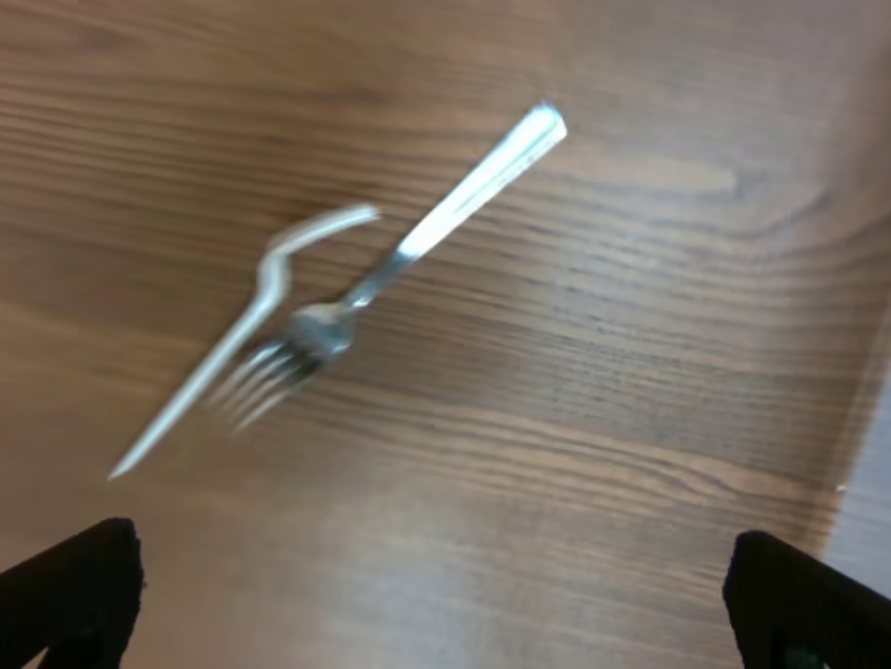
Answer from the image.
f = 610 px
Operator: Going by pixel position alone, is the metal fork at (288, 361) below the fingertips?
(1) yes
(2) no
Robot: 2
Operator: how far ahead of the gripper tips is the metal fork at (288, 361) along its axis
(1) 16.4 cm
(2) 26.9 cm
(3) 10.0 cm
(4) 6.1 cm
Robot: 1
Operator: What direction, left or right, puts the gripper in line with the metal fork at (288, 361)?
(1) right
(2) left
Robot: 2
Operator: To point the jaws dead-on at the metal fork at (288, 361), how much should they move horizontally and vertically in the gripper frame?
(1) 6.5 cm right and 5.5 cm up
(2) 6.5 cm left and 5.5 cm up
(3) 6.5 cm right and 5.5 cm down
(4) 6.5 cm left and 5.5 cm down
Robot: 4
